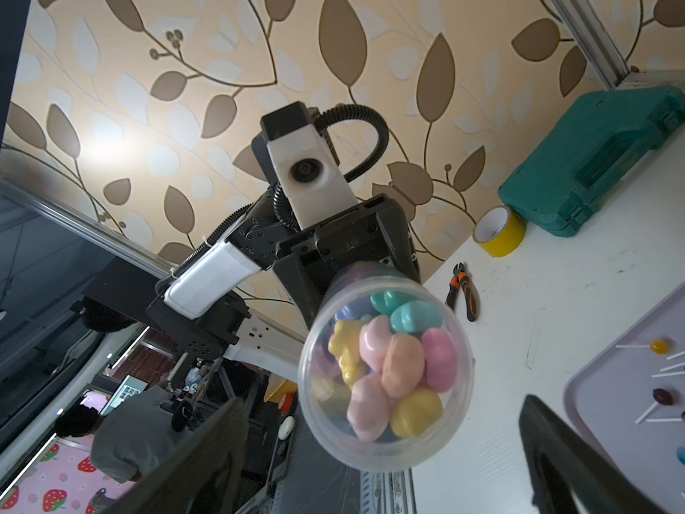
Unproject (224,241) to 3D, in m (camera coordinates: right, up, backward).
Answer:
(-0.134, 0.018, -0.355)

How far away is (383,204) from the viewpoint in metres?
0.204

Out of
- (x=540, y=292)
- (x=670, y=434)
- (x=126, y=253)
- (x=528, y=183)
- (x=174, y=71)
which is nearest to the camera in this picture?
(x=670, y=434)

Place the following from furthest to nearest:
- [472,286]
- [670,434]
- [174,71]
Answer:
[174,71]
[472,286]
[670,434]

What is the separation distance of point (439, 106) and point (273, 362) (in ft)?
1.919

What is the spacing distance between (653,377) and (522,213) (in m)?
0.304

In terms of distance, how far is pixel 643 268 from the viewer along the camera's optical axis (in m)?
0.313

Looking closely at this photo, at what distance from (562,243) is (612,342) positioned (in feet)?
0.581

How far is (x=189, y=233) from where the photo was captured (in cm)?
82.0

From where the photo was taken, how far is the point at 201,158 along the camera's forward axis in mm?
717

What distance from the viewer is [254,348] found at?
1.661ft

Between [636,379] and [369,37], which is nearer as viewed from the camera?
[636,379]

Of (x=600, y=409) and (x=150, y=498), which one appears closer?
(x=150, y=498)

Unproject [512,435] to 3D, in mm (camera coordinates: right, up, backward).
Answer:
(225, -220, -359)

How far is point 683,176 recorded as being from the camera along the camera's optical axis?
1.049 feet

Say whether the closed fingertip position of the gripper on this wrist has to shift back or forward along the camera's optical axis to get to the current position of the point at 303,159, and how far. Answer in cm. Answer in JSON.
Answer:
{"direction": "forward", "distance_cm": 10.4}

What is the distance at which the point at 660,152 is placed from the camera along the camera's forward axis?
14.10 inches

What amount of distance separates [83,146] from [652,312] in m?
1.083

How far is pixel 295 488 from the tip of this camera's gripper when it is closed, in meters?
0.846

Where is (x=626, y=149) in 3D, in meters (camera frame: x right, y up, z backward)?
(0.432, 0.152, -0.384)

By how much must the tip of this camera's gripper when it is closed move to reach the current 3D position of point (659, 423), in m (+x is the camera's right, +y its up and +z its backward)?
(0.289, -0.099, -0.146)

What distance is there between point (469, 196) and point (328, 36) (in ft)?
1.471

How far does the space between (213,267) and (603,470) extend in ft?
1.257

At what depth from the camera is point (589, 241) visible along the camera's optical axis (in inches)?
15.36

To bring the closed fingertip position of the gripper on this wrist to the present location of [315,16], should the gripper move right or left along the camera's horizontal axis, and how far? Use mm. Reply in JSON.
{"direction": "left", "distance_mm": 61}

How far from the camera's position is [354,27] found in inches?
22.05

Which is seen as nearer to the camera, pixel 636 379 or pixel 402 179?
pixel 636 379
